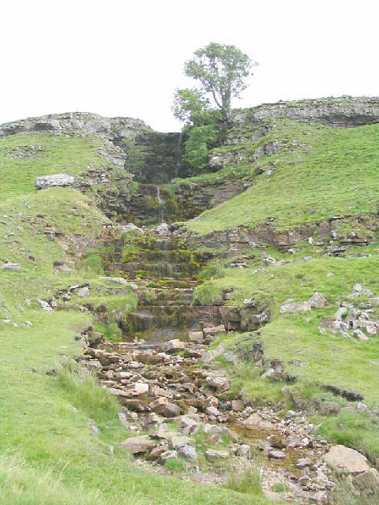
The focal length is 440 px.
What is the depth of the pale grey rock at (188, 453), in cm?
706.6
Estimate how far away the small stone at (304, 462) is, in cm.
728.5
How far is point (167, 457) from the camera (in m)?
6.922
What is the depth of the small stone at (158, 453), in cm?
707.8
